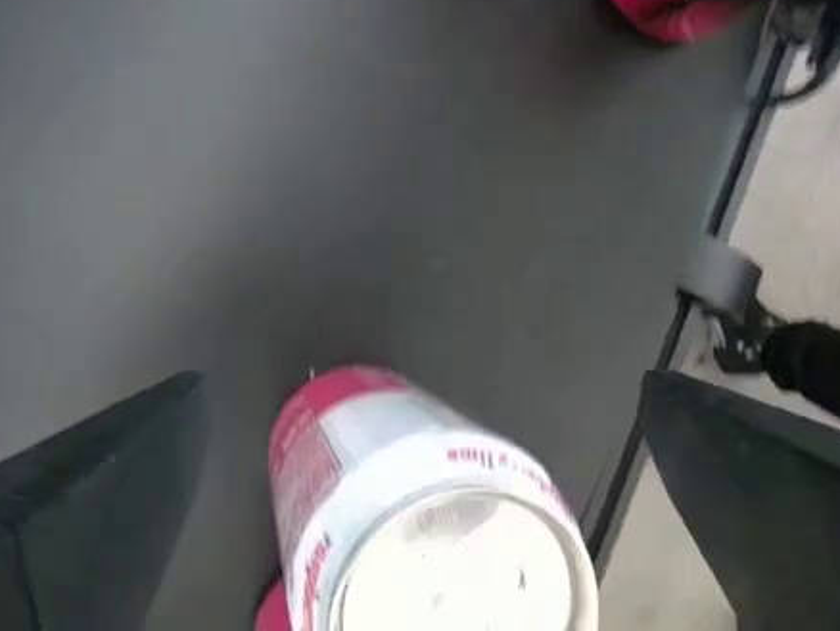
How much should the claw move across and up or down to aim at the upright pink-and-white can located at (390, 505)? Report lengths in centimetres. Digits only. Positive means right and up.
Answer:
-0.5, -2.6
How far back from the lens is the upright pink-and-white can located at (390, 505)? Report lengths in centimetres. Digits only.
Answer:
12.3
